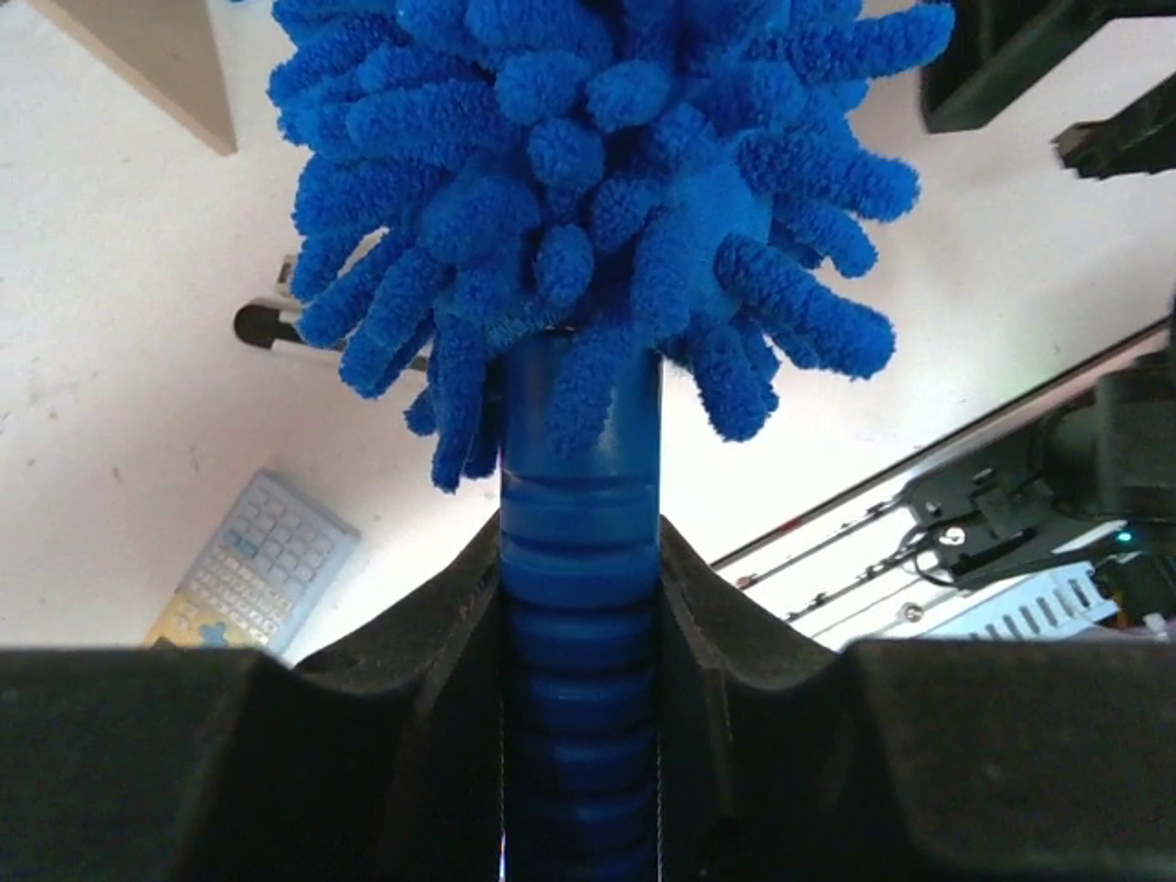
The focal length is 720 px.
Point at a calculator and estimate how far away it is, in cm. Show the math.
Pixel: (276, 552)
Edges: (203, 552), (304, 622)
Size in pixels = sqrt((304 - 203)^2 + (622 - 552)^2) = 123 px
Real size ≈ 7.9 cm
Depth = focal length * real size / size in pixels = 720 * 7.9 / 123 = 46.2 cm
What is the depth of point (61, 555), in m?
0.479
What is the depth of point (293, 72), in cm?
9.9
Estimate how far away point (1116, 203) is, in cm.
43.2
